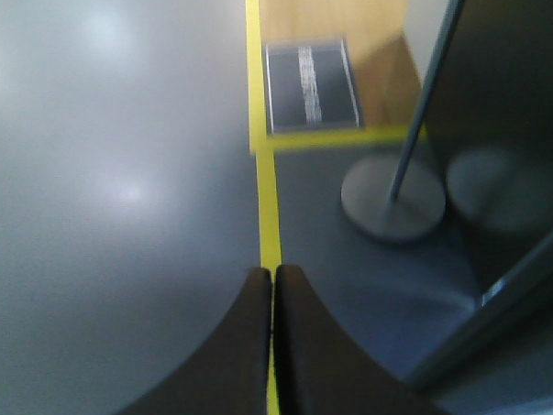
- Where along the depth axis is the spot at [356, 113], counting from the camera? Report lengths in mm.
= 1492
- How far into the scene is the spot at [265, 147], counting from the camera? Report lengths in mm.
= 1407
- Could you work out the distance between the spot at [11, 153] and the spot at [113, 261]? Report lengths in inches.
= 22.0
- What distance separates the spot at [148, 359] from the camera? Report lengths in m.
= 1.061
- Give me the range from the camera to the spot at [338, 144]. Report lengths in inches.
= 55.8
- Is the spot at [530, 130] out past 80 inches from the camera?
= no
